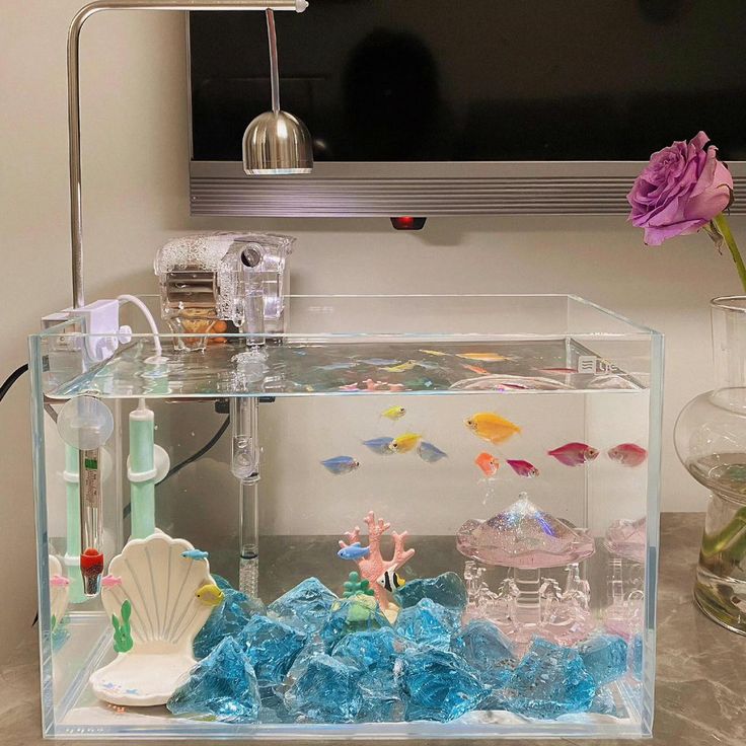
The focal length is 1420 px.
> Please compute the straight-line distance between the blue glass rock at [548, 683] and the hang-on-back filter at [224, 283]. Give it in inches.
Roughly 13.2 in.
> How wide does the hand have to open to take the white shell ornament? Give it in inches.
Roughly 2.1 in.
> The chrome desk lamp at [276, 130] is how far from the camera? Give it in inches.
Roughly 32.7 in.
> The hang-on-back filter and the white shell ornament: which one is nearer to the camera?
The white shell ornament.
